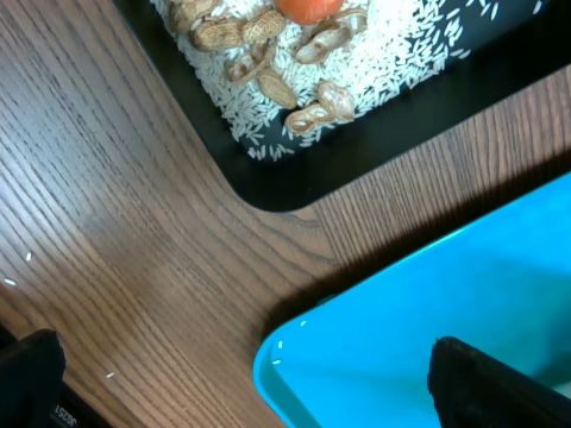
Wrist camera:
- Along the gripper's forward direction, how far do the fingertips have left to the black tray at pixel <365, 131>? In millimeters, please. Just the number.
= 113
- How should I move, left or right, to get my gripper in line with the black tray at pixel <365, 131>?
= right
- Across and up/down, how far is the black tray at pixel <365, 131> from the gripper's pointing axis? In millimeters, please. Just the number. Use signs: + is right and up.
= 57, 27
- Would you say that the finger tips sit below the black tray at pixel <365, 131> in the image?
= yes
